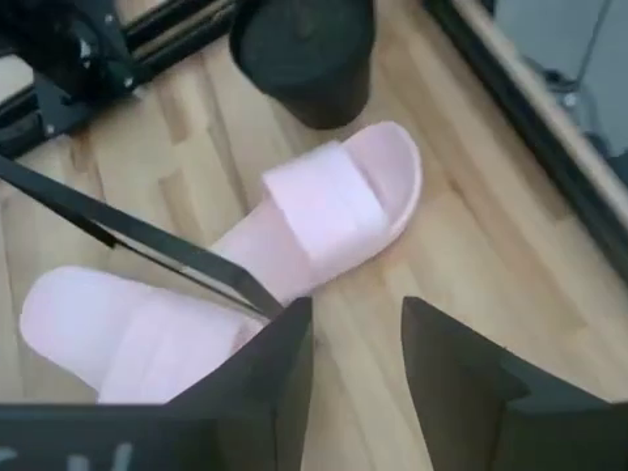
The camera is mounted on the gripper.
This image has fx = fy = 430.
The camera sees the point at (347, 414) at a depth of 334mm.
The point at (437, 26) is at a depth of 411mm.
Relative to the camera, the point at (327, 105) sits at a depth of 359mm.
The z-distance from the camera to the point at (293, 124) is 426mm.
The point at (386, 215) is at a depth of 339mm.
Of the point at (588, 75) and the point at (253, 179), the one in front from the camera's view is the point at (253, 179).
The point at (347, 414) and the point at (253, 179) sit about 232mm from each other.
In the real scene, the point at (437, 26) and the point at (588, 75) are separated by 1093mm, point to point.
